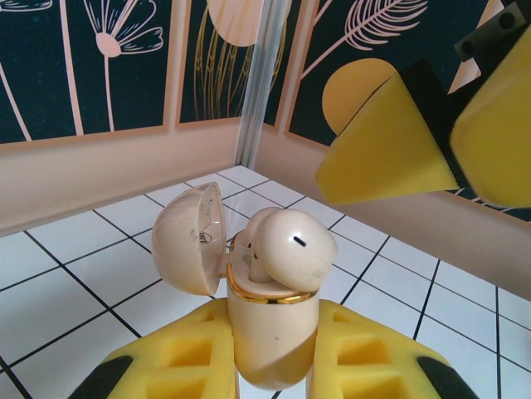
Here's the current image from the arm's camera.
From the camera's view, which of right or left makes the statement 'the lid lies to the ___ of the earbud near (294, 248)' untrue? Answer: right
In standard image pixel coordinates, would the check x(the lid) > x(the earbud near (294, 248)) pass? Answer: no
